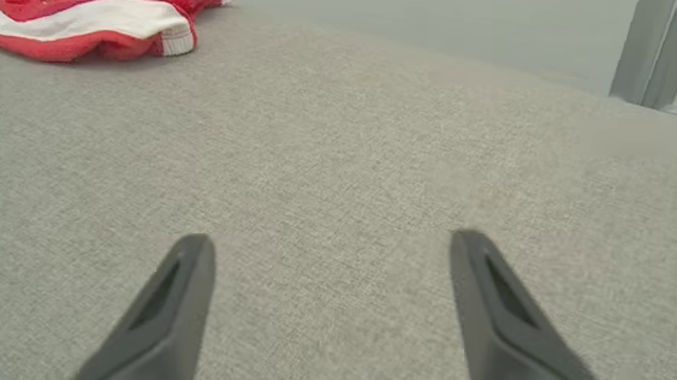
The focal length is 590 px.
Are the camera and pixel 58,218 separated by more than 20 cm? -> Yep
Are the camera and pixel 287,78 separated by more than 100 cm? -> Nope
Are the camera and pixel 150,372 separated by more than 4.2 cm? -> Yep
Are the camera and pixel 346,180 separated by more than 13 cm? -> Yep
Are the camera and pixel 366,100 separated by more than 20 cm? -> Yep
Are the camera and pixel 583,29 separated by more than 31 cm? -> Yep
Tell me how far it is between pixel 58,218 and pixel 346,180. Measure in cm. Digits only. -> 14.7
